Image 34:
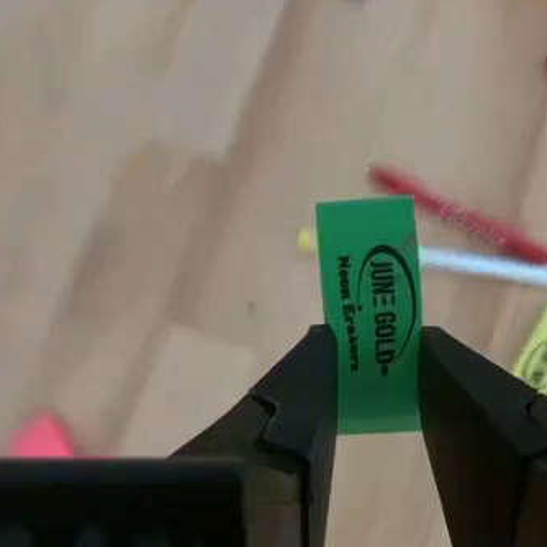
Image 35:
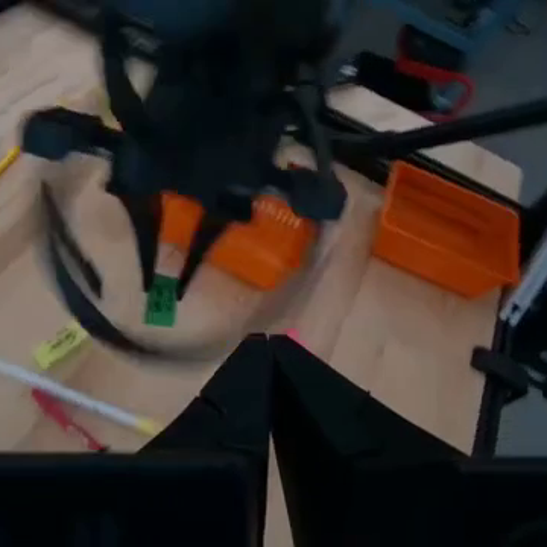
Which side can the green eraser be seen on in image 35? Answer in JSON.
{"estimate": "left"}
